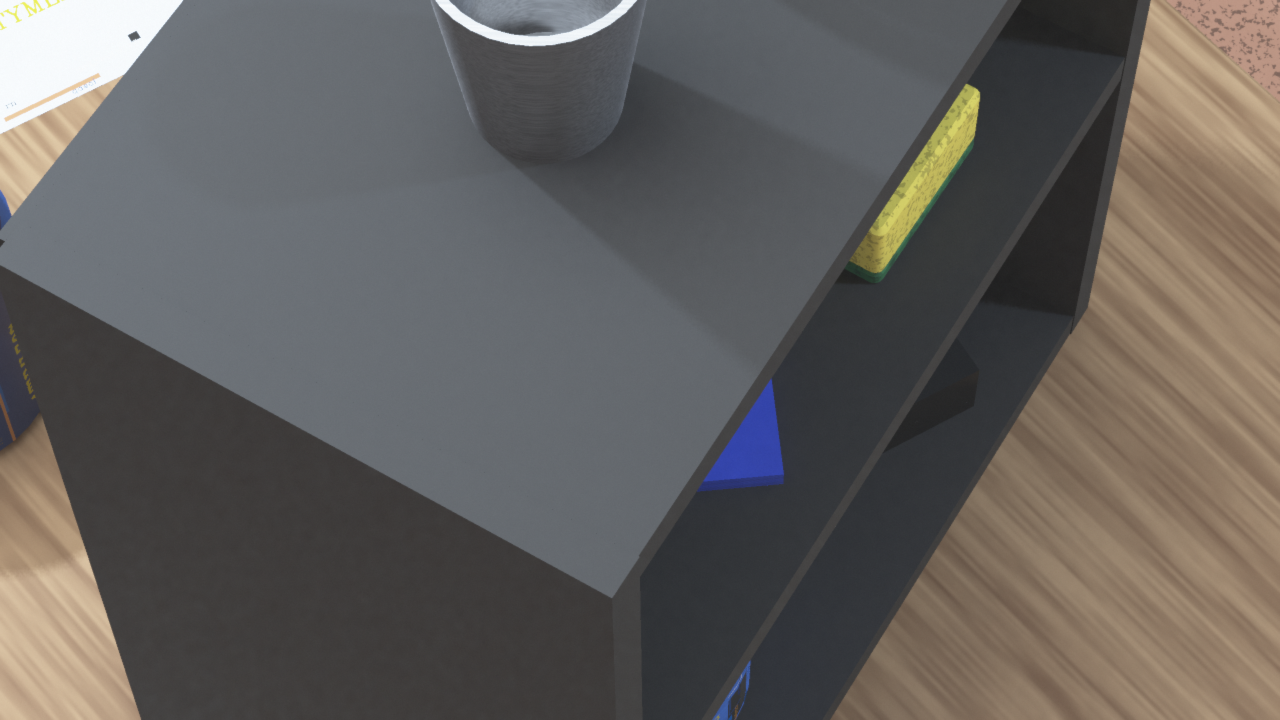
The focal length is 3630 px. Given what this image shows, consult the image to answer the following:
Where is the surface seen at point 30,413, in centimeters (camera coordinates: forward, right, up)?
(143.8, -24.2, -2.1)

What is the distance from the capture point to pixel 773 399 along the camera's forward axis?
3.988 ft

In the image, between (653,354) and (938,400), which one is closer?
(653,354)

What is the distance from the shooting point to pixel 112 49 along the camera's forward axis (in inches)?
60.43

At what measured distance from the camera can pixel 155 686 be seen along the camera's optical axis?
4.211ft

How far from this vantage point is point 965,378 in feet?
4.618

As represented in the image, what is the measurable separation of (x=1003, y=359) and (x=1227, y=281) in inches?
4.13

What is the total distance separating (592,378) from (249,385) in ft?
0.314

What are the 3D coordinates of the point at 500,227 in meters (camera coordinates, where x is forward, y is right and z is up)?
(1.038, -0.040, 0.038)

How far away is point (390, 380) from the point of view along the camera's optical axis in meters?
1.015

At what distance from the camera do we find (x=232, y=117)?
105.7 cm

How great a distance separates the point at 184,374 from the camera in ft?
3.354

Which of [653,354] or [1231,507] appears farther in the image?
[1231,507]

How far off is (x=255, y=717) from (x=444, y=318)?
0.272 metres

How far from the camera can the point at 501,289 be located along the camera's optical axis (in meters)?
1.028

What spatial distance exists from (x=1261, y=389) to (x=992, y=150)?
238mm

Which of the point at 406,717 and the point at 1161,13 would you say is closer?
the point at 406,717

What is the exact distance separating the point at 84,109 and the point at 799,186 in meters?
0.555

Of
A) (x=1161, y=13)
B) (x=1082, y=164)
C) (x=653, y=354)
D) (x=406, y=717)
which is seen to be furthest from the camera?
(x=1161, y=13)

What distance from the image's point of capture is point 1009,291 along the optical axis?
145.9 cm

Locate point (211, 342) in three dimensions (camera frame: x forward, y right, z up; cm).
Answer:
(102.0, -12.0, 0.5)

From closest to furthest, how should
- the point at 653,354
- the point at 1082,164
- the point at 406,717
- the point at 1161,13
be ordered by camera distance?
1. the point at 653,354
2. the point at 406,717
3. the point at 1082,164
4. the point at 1161,13

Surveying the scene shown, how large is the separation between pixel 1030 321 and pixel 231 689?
0.387 meters
